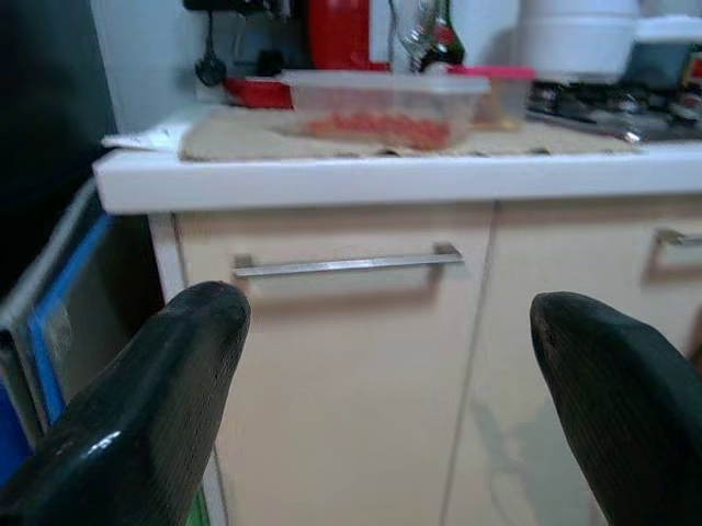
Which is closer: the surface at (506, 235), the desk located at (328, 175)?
The desk located at (328, 175) is closer.
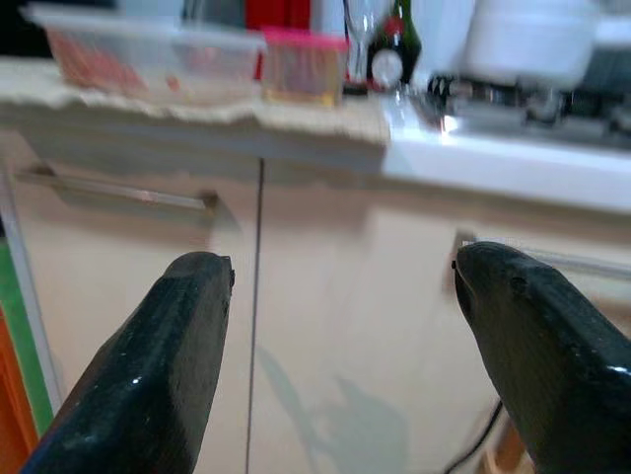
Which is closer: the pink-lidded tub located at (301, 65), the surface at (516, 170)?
The surface at (516, 170) is closer.
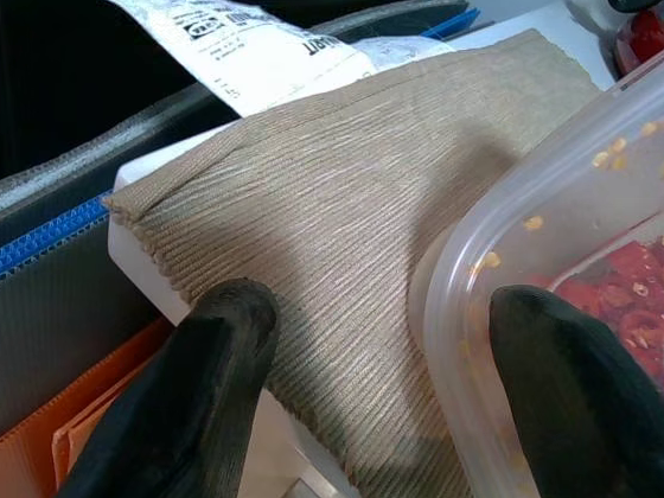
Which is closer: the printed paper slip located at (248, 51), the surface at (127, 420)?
The surface at (127, 420) is closer.
